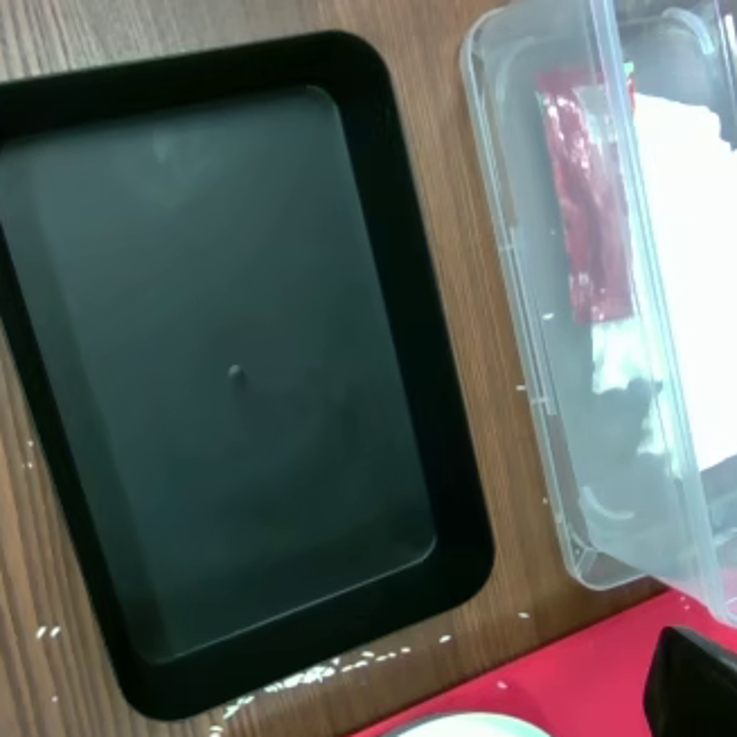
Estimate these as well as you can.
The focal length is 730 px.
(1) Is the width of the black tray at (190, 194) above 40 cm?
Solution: No
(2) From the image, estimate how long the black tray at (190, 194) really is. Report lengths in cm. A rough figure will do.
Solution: 28 cm
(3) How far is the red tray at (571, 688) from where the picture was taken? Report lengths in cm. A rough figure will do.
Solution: 43 cm
